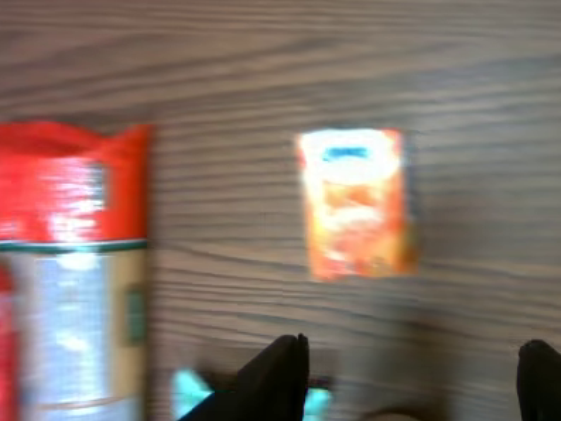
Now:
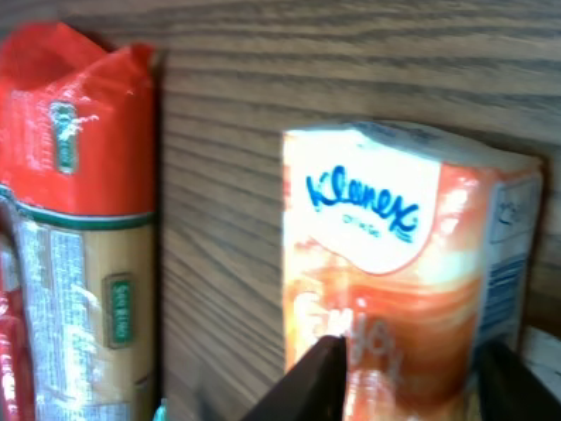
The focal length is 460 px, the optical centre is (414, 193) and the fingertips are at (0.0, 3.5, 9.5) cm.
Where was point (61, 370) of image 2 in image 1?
[77, 380]
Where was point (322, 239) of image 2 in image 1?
[330, 178]
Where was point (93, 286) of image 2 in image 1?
[113, 295]
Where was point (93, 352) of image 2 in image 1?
[108, 353]
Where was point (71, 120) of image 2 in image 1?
[103, 174]
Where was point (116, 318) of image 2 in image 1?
[130, 321]
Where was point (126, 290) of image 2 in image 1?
[134, 298]
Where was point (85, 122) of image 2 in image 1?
[114, 174]
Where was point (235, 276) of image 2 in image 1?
[231, 258]
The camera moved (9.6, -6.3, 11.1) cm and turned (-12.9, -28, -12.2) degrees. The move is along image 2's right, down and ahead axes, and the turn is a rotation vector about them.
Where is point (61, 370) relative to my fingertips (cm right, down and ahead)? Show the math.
In image 1: (77, 380)
Lens distortion: small
Corrected for the turn = (77, 380) rotated by (12.9, 28, 12.2) degrees = (340, 207)
Disparity in x = 340 − 61 = 279 px
Pixels from centre = 340 − 414 = -74 px
Depth = (focal length × move right − pixels from centre × move ahead) / disparity = (460 × 9.6 − (-74) × 11.1) / 279 = (4416 − (-821.4)) / 279 = 5237.4 / 279 = 18.8 cm
Right of the camera ≈ -14.6 cm
Down from the camera ≈ 7.4 cm
From the fingertips = (right, down, depth) − fingertips = (-14.6, 7.4, 18.8) − (0.0, 3.5, 9.5) = (-14.6, 3.9, 9.3) cm
If I closed now, would that point be between the fingertips? no
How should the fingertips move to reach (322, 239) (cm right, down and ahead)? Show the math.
In image 1: (330, 178)
Lens distortion: small
Corrected for the turn = (330, 178) rotated by (12.9, 28, 12.2) degrees = (578, 74)
Disparity in x = 578 − 322 = 256 px
Pixels from centre = 578 − 414 = 164 px
Depth = (focal length × move right − pixels from centre × move ahead) / disparity = (460 × 9.6 − 164 × 11.1) / 256 = (4416 − 1820.4) / 256 = 2595.6 / 256 = 10.1 cm
Right of the camera = (x − centre x) × depth / focal length = (322 − 414) × 10.1 / 460 = -2.0 cm
Down from the camera = (y − centre y) × depth / focal length = (239 − 193) × 10.1 / 460 = 1.0 cm
From the fingertips = (right, down, depth) − fingertips = (-2.0, 1.0, 10.1) − (0.0, 3.5, 9.5) = (-2.0, -2.5, 0.6) cm
If I closed now, would that point be between the fingertips? no
